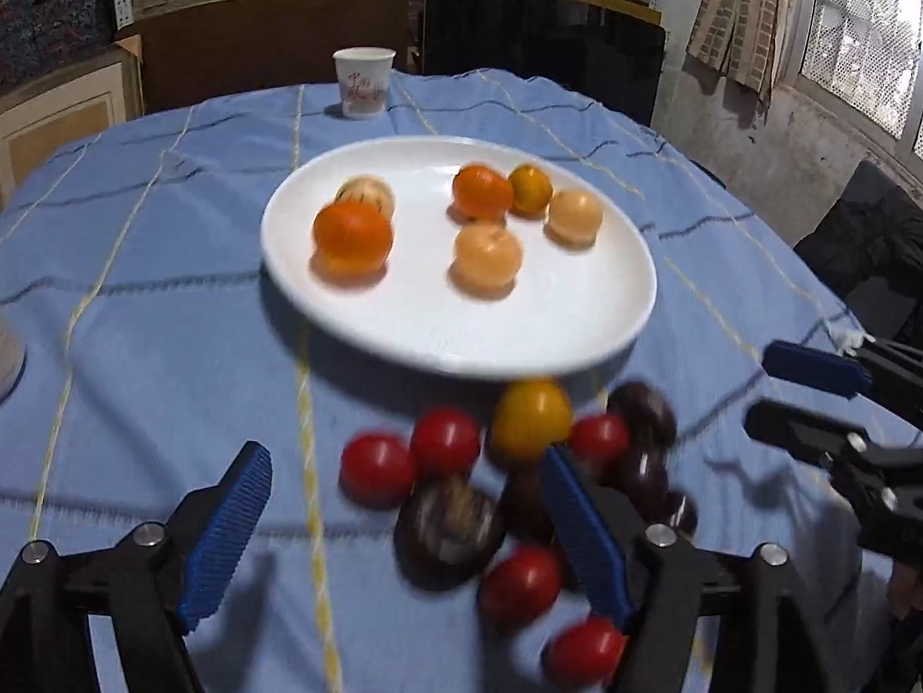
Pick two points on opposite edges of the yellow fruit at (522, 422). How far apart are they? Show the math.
Real span ~ 3.8 cm
Endpoints: (488, 434), (571, 406)
Span in the image = sqrt((571 - 488)**2 + (434 - 406)**2) = 88 px
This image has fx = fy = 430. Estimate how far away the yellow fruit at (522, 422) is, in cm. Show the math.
Depth = focal length * real span / span in the image = 430 * 3.8 / 88 = 18.6 cm
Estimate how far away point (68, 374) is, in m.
0.205
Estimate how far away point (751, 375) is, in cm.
22.7
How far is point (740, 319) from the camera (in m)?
0.264
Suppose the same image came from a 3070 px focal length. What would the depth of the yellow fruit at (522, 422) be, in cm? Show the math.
Depth = focal length * real span / span in the image = 3070 * 3.8 / 88 = 132.6 cm
